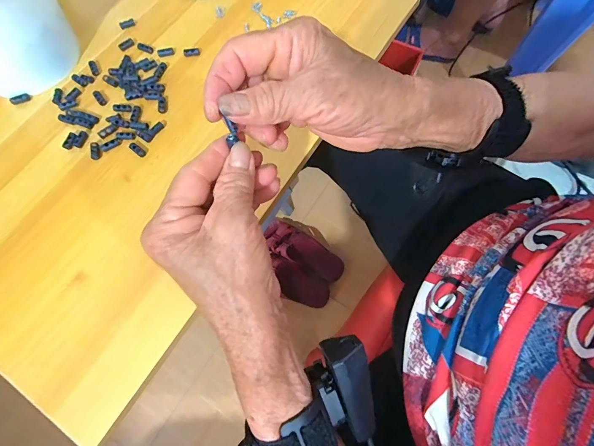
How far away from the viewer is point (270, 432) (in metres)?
0.189

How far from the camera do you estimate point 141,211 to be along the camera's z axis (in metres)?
0.318

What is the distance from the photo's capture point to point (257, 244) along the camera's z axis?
0.181 metres

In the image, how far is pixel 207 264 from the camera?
17.4 centimetres

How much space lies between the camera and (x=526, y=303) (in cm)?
20.6

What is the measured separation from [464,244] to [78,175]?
38.5 cm

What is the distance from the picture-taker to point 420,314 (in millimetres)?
289

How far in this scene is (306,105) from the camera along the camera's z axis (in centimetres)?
18.3

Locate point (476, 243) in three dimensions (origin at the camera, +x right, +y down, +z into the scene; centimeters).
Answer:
(15.9, 1.8, 28.7)

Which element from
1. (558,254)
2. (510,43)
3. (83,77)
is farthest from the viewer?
(510,43)

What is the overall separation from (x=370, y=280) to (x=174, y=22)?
636mm

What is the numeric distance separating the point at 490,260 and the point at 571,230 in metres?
0.057

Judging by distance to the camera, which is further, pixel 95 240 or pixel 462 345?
pixel 95 240

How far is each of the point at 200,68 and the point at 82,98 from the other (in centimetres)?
13.6

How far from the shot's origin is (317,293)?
75.6cm

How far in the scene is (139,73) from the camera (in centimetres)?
37.4

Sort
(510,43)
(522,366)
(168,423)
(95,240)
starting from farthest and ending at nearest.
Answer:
(510,43)
(168,423)
(95,240)
(522,366)

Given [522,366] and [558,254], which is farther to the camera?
[558,254]

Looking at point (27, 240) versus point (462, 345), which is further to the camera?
point (27, 240)

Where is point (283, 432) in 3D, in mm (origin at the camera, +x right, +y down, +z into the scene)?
(-8, 123, 190)

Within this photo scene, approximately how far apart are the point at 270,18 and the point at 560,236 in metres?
0.382

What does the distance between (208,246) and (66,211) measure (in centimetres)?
23.2

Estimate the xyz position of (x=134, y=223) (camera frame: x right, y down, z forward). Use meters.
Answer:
(-0.158, 0.001, 0.316)
